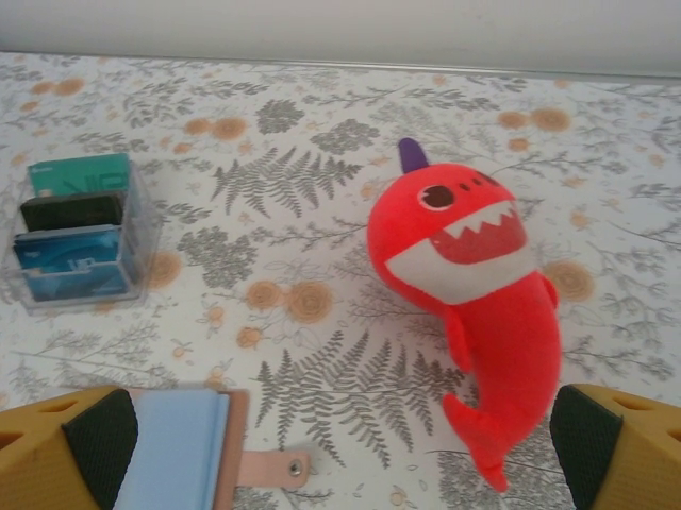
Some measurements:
Looking through the camera, pixel (509,216) is about 0.286 m away.
Looking through the camera, the red shark plush located at (474,287) is about 0.269 m away.
Looking through the camera, pixel (35,243) is about 0.350 m away.
Looking through the camera, pixel (311,295) is about 0.359 m away.
Looking through the camera, pixel (636,216) is about 0.375 m away.
Looking through the camera, pixel (137,158) is about 0.474 m away.
Straight-line distance, pixel (509,216) to the red shark plush located at (474,287): 0.058 m.
The camera sees pixel (509,29) at a depth of 0.509 m.
